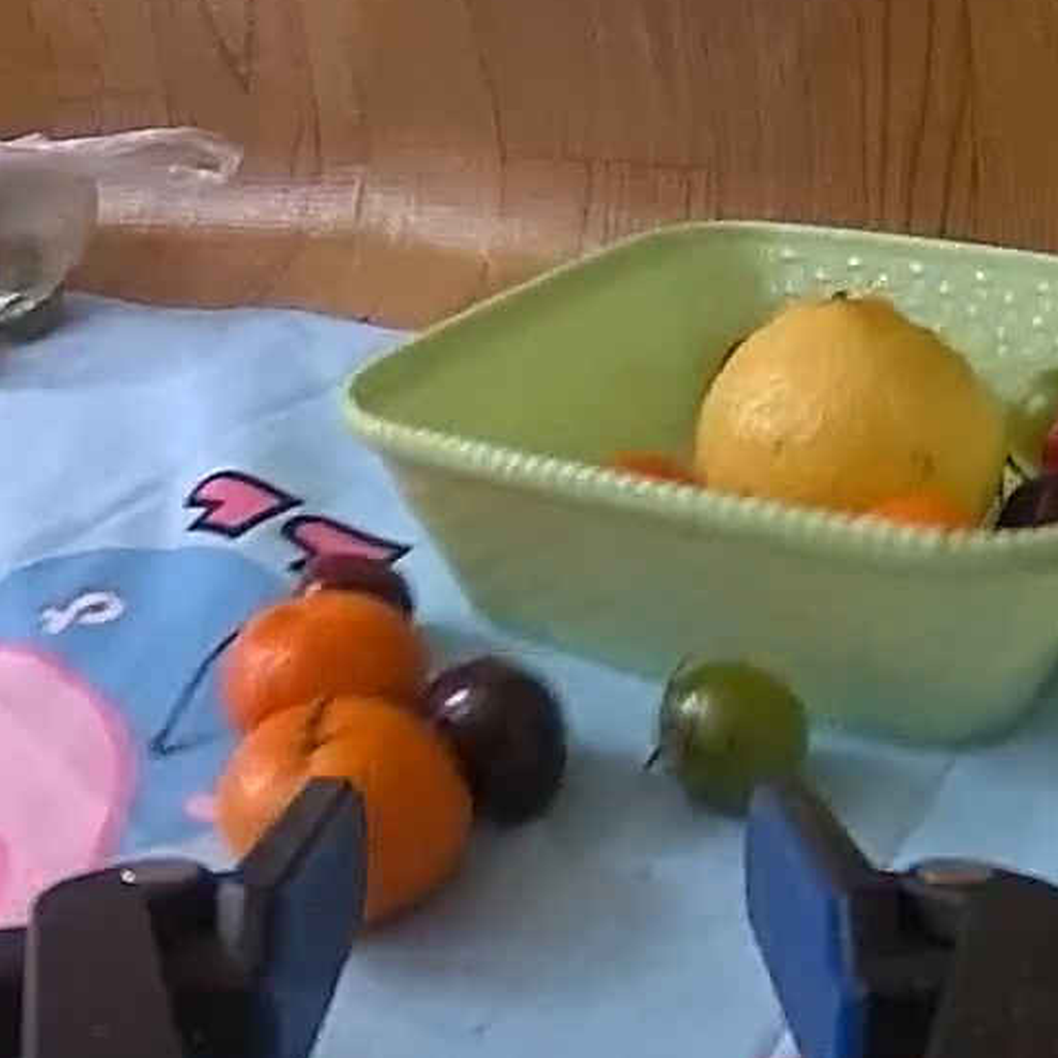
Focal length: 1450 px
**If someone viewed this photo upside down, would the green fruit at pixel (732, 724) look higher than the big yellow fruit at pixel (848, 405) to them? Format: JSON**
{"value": "yes"}

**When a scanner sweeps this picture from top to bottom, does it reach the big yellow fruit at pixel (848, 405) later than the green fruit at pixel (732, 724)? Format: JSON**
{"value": "no"}

